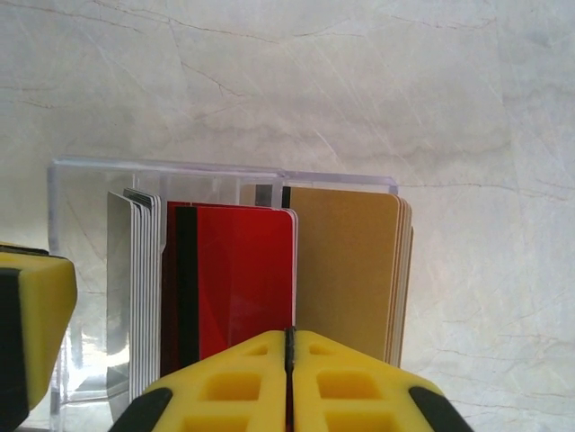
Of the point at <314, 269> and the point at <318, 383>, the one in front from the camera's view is the point at <318, 383>.
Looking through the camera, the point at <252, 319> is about 0.097 m away.
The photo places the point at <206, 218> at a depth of 0.098 m.
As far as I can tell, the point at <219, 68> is 0.149 m from the camera.
